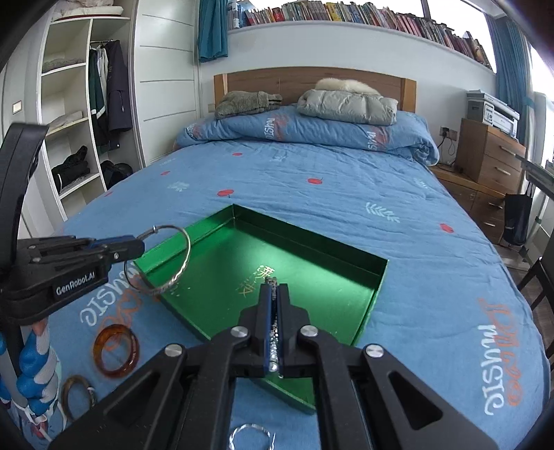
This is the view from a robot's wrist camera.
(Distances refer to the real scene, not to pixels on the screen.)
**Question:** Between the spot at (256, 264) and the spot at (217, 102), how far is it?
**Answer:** Roughly 1700 millimetres

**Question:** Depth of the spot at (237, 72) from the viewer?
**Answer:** Roughly 1319 millimetres

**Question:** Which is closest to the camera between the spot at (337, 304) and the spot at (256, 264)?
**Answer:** The spot at (337, 304)

